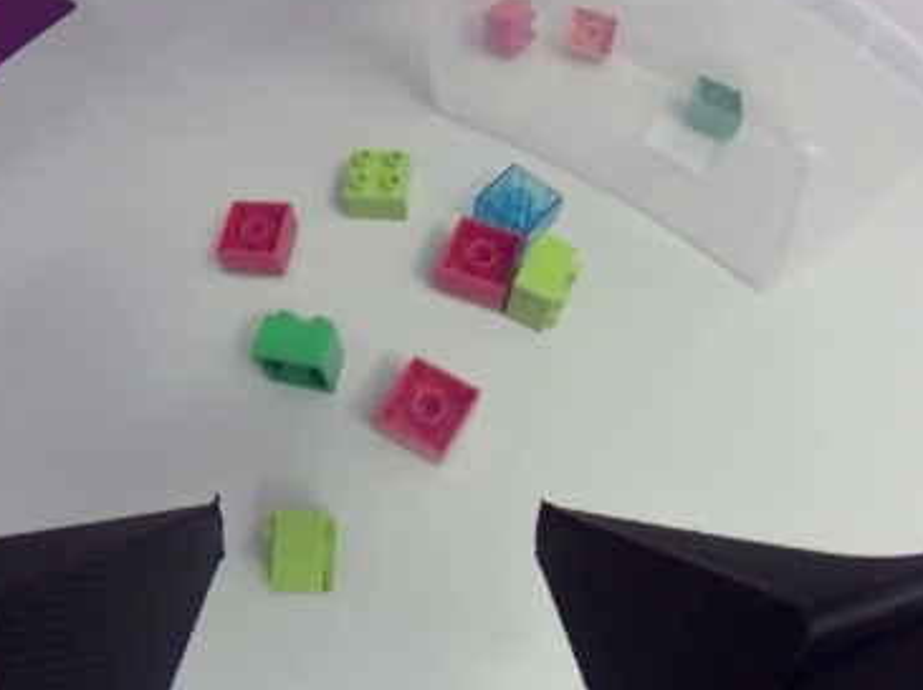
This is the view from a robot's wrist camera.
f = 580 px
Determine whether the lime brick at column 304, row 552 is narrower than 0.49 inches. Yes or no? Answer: No.
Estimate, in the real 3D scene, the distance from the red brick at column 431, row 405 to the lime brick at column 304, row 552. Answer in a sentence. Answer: They're about 3.1 inches apart.
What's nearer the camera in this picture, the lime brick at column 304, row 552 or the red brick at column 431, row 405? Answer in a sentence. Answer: It looks like the lime brick is nearer.
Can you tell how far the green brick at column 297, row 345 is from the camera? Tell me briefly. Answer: 9.2 inches, roughly.
